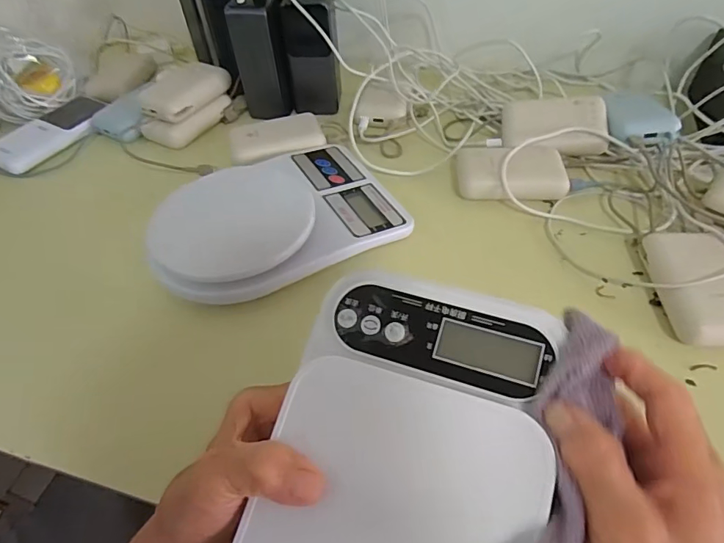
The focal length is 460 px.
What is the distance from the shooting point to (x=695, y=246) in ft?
1.24

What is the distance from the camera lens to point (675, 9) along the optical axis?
551 millimetres

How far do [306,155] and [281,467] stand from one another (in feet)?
1.16

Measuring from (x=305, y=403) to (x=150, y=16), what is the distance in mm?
720

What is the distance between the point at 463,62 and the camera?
2.073ft

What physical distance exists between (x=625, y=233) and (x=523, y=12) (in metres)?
0.37

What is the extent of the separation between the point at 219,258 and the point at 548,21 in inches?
21.25

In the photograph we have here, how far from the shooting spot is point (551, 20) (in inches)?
24.09

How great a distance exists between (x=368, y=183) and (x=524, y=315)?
0.26 m

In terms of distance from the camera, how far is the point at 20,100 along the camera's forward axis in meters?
0.58

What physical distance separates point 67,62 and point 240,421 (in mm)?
594

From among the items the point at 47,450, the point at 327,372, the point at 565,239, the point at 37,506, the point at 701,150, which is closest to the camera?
the point at 327,372

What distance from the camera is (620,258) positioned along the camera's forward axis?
402 millimetres

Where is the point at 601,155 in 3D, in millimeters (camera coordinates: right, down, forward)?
(254, -123, 489)

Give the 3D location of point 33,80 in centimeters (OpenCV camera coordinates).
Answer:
(-42.0, -24.5, 59.1)

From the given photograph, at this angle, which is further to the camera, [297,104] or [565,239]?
[297,104]

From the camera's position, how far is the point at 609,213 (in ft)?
1.44

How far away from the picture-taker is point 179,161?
555 mm

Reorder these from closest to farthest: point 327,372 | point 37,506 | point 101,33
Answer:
point 327,372
point 101,33
point 37,506

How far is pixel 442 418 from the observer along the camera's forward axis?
0.23m

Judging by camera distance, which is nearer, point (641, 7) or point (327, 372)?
point (327, 372)

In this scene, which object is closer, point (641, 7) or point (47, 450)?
point (641, 7)

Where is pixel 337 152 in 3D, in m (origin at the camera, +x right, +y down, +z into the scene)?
(-0.027, -0.130, 0.505)
